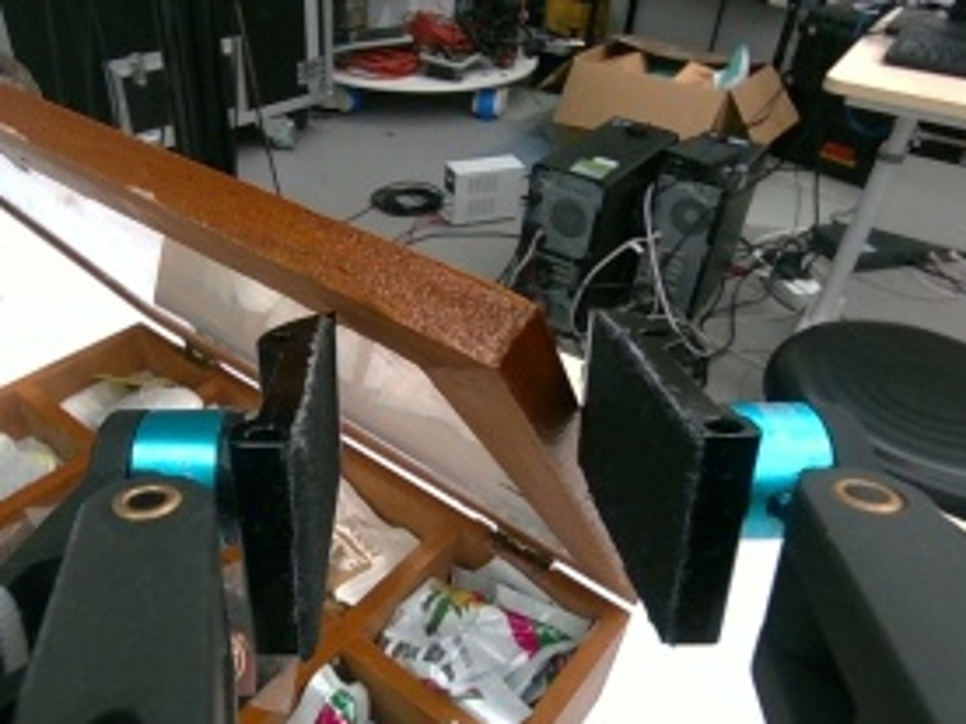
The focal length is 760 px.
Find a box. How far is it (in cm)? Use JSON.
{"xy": [621, 71], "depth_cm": 234.3}
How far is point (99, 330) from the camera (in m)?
0.452
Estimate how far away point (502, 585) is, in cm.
25.5
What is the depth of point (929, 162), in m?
1.379
